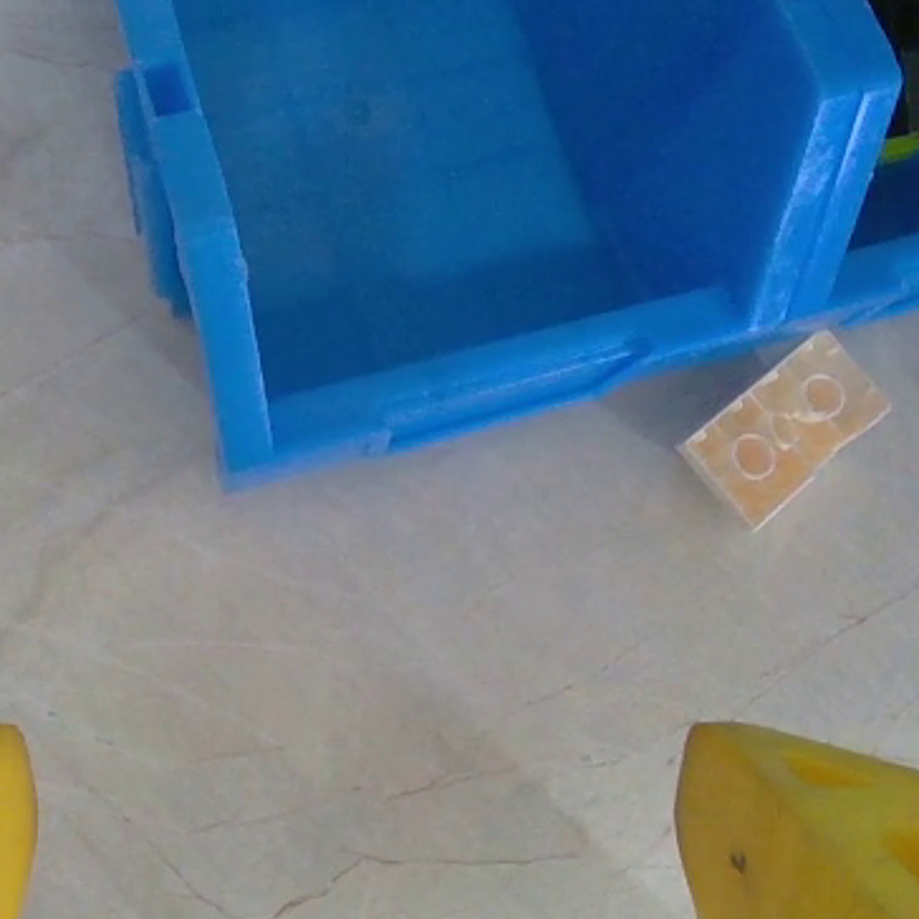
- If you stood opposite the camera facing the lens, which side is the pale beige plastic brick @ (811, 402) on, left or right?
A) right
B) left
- B
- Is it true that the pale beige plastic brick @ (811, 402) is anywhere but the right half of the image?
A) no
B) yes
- A
